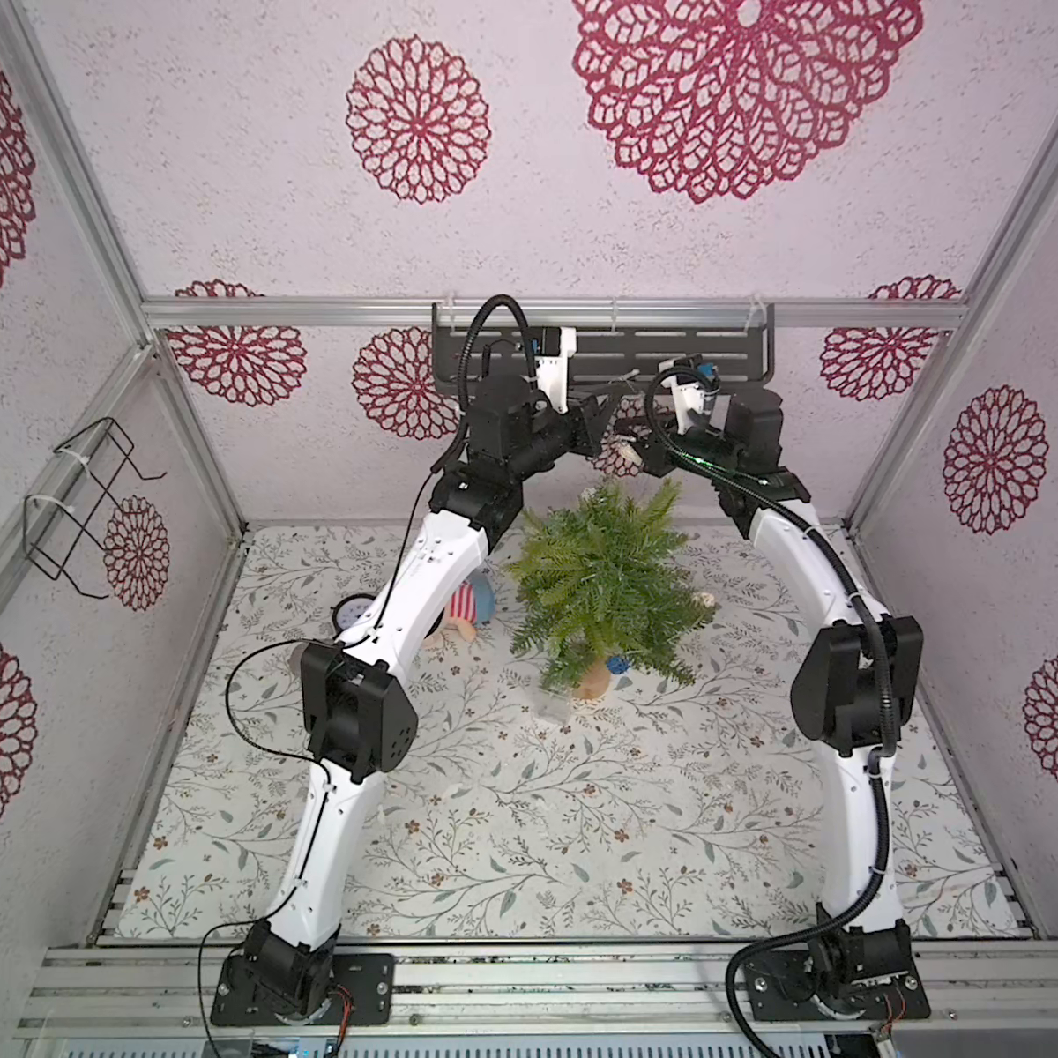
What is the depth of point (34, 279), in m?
0.765
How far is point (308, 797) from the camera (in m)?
0.636
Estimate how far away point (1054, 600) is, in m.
0.837
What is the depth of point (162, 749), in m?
0.997
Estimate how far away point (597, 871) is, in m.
0.845
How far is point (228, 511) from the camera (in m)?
1.222
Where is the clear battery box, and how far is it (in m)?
(543, 704), 0.962 m
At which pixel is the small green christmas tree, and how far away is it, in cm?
(602, 581), 76.4 cm
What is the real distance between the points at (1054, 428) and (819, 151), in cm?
45.5
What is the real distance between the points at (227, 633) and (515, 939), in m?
0.665
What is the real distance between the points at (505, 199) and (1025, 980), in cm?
114.5
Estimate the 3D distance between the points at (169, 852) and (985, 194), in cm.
136.6
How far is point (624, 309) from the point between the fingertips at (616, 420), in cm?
16.8
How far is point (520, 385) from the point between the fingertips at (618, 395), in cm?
18.7
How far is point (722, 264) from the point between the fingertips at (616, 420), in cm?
26.5
